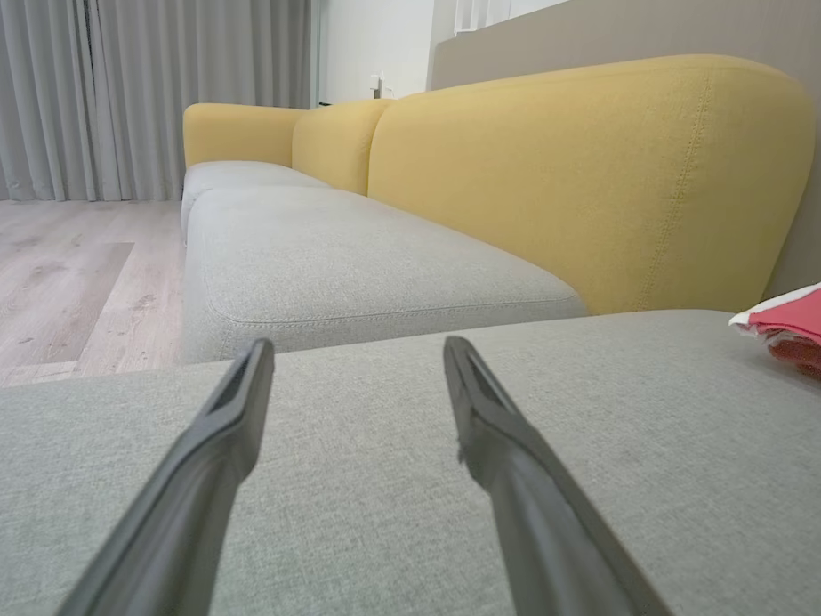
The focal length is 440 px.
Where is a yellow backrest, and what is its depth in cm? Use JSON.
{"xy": [623, 169], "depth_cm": 63.1}
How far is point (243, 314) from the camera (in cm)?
49.2
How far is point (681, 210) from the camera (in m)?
0.582
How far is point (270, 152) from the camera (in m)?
2.527
